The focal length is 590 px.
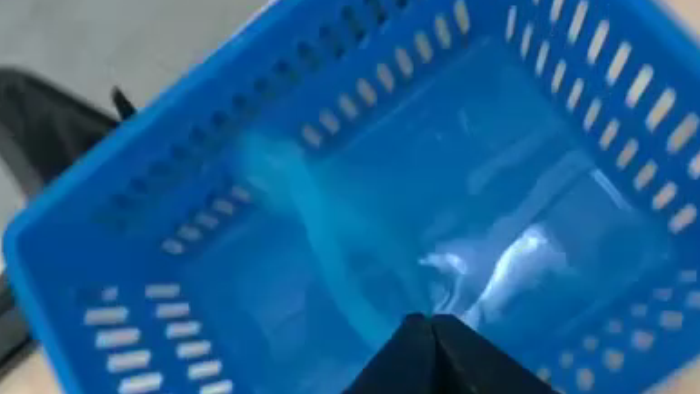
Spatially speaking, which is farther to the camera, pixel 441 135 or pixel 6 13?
pixel 6 13

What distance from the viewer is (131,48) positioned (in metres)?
1.32

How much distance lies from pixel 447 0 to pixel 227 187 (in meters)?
0.08

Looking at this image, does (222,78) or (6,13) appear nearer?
(222,78)

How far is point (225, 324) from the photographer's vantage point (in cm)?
18.7

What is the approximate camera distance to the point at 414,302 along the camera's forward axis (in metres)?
0.17

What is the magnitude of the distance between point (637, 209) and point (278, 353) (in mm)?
113

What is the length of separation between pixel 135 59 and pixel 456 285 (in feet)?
4.21

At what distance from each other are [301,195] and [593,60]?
9.4 centimetres

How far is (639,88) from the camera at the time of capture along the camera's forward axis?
144 mm

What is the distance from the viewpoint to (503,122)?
173 mm

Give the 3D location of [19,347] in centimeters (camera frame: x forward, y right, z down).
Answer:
(20.4, -11.4, 5.2)

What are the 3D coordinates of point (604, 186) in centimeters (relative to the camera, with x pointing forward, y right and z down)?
(16.1, 7.1, -0.3)

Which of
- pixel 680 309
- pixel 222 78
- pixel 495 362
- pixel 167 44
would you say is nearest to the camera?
pixel 495 362

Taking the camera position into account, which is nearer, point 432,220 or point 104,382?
point 104,382

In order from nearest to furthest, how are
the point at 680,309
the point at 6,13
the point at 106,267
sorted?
the point at 680,309 → the point at 106,267 → the point at 6,13

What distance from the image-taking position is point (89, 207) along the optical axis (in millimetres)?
158

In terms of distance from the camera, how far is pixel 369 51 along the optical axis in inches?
6.49

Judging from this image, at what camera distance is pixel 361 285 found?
17.7cm

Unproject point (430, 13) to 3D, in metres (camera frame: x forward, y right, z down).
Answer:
(0.165, 0.023, -0.050)

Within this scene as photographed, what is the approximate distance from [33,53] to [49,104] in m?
1.38

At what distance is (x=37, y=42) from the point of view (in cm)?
140.9

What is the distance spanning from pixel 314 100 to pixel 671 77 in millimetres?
91
